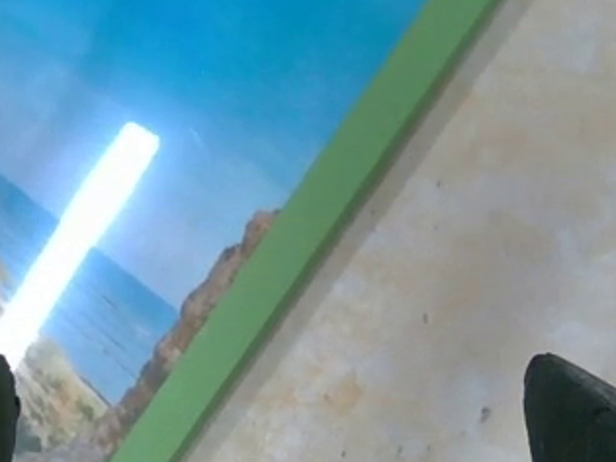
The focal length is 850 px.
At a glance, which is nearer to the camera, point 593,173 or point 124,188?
point 593,173

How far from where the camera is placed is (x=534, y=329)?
0.333 m

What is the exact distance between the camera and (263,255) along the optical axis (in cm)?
34.9

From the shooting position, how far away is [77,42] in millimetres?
384

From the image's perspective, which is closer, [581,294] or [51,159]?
[581,294]

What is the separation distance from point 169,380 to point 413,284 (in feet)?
0.361

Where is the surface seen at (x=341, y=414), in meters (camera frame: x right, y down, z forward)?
(0.014, 0.075, 0.346)

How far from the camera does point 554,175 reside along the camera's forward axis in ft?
1.103

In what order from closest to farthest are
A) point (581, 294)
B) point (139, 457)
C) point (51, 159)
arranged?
point (581, 294) < point (139, 457) < point (51, 159)

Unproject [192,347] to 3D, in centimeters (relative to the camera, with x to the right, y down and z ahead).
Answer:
(-4.9, 4.9, 35.5)

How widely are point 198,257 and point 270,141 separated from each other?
0.058m

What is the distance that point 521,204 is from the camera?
1.109 feet

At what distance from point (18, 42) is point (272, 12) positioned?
12.2cm

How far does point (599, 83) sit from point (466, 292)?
0.097 m

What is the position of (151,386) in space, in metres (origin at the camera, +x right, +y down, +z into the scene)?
(-0.068, 0.068, 0.365)

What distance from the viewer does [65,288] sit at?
37.6 centimetres

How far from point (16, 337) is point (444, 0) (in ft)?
0.775

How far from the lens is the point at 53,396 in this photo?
37.3 cm

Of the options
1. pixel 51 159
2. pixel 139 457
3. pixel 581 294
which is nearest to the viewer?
pixel 581 294

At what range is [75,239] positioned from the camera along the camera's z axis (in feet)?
1.236

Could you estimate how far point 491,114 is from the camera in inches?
13.53

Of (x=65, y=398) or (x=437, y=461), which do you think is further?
(x=65, y=398)

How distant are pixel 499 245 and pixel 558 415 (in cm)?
21.2
